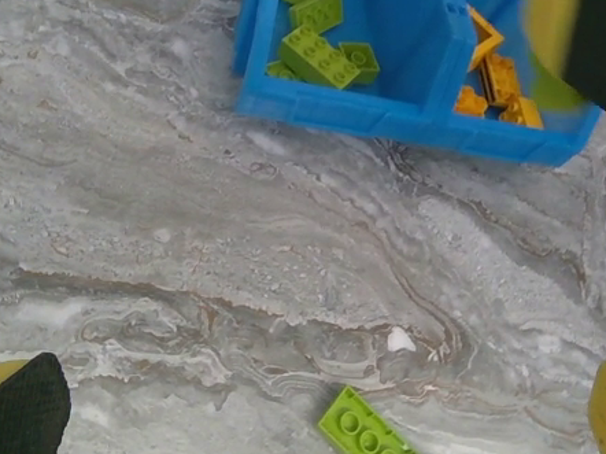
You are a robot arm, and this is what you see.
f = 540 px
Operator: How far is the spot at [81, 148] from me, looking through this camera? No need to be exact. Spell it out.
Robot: Thirty-seven centimetres
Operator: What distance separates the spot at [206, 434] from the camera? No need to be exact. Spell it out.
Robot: Thirty-two centimetres
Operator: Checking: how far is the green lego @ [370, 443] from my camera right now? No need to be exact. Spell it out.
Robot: Thirty-four centimetres
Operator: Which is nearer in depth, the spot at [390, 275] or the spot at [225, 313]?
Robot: The spot at [225, 313]
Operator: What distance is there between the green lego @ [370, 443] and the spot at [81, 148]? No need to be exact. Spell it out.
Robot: Twenty-seven centimetres
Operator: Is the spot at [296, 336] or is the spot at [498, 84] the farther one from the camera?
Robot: The spot at [498, 84]
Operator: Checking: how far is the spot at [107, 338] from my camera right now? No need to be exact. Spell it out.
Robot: Thirty-two centimetres
